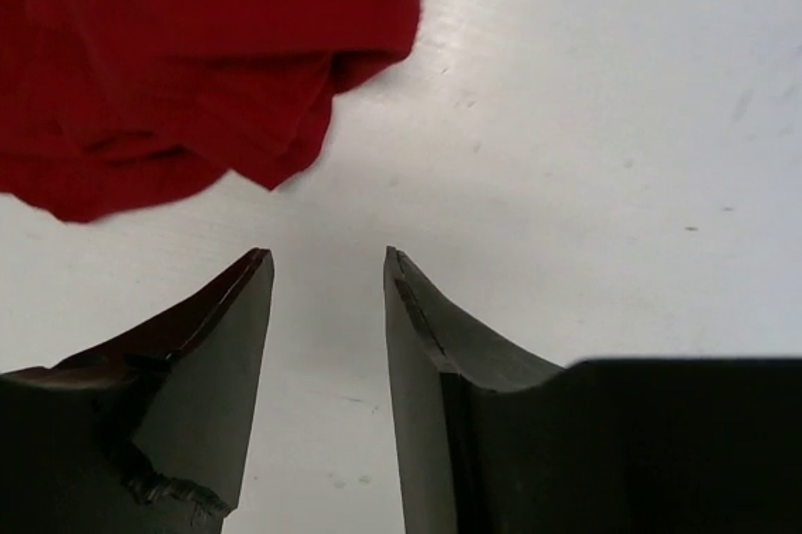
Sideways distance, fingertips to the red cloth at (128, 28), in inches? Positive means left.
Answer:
+2.8
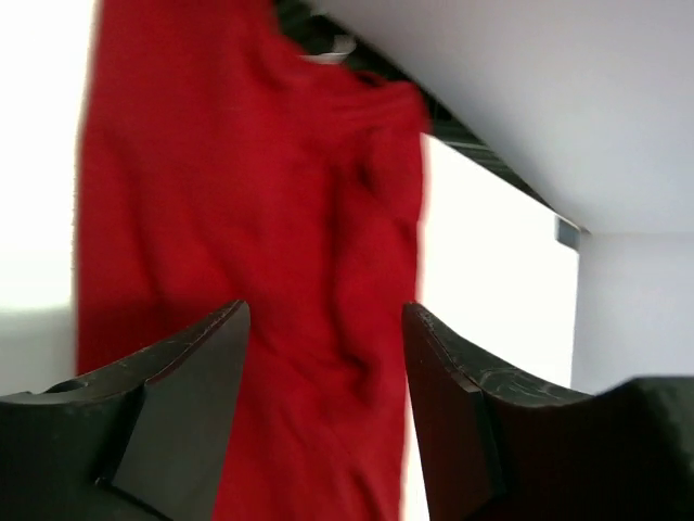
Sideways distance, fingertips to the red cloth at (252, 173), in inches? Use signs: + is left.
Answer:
+1.4
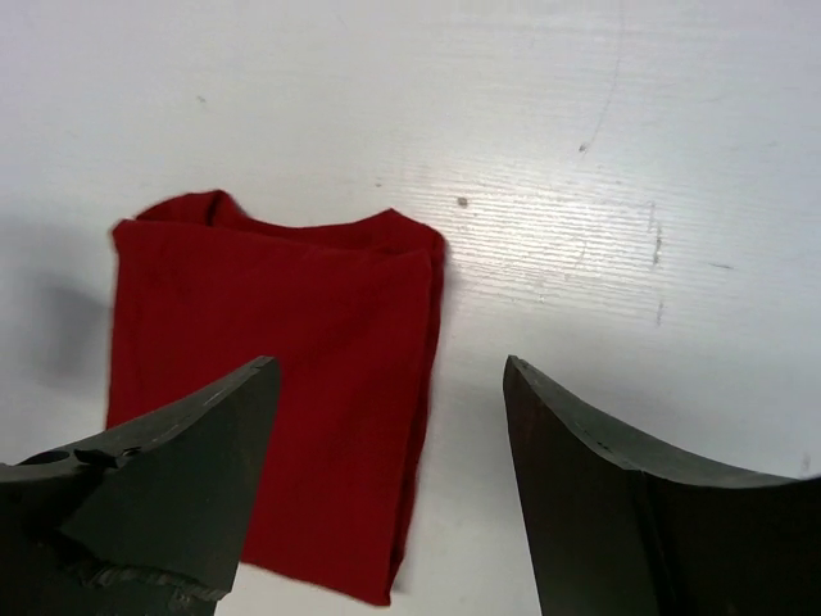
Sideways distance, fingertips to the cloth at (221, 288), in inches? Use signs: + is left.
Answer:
+4.7
